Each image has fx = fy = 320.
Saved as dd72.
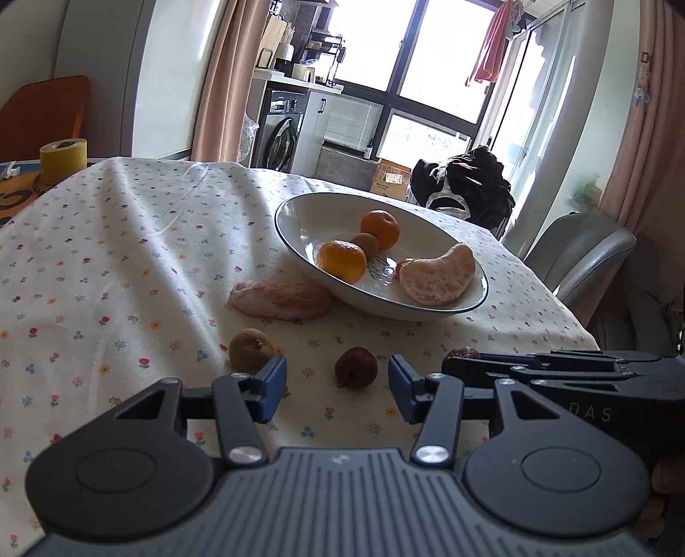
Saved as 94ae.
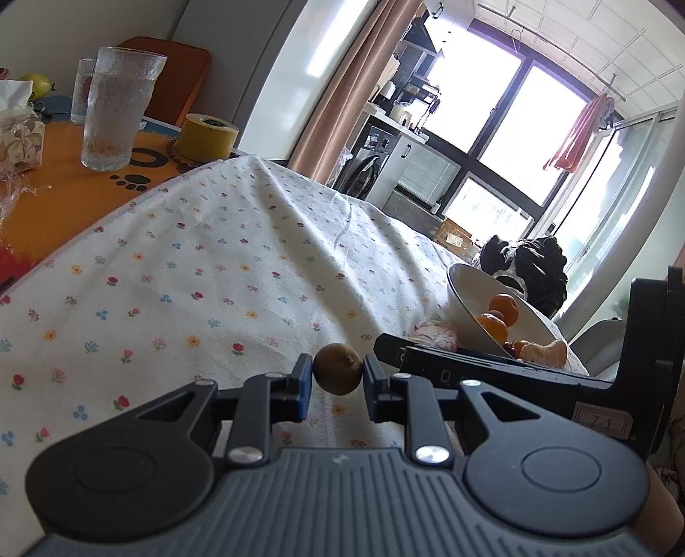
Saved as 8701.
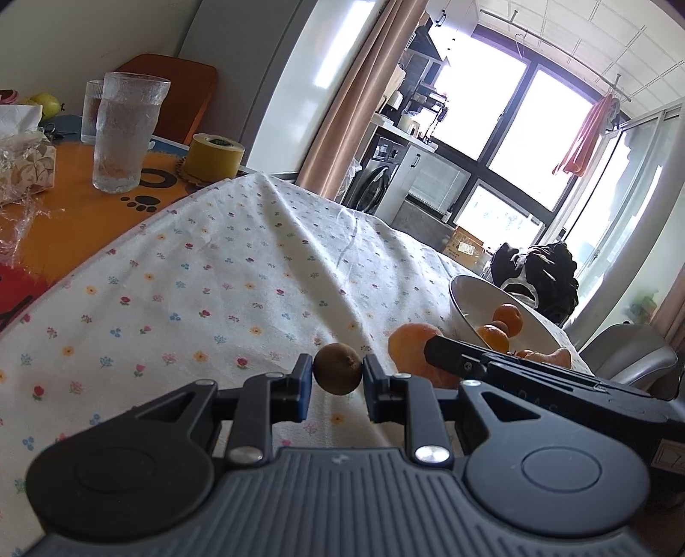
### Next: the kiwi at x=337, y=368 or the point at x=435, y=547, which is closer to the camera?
The point at x=435, y=547.

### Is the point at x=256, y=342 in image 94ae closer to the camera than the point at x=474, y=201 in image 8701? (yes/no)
Yes.

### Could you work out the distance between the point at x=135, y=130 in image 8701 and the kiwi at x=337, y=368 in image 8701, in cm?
Around 30.4 centimetres.

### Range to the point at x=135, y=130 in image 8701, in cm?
Around 24.6 centimetres.

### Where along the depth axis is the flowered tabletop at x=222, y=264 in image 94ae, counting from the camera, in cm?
Around 22.2 centimetres.

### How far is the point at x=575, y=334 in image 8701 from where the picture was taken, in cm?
Around 112.7 centimetres.

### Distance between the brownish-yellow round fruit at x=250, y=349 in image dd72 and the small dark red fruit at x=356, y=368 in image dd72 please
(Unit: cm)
Around 6.2 centimetres.

